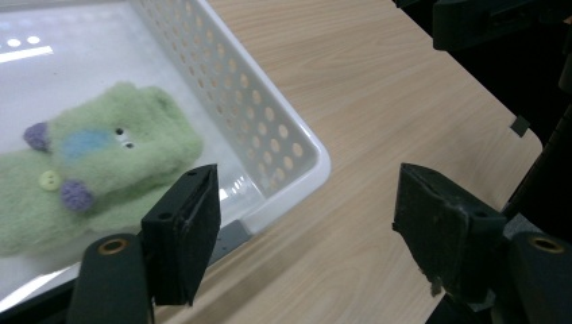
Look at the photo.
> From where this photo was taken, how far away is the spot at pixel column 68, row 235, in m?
0.151
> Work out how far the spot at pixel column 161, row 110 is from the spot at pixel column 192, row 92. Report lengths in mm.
74
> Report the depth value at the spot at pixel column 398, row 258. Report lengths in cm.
24.6
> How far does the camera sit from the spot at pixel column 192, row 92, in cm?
25.6
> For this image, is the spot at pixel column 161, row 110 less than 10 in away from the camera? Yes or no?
yes
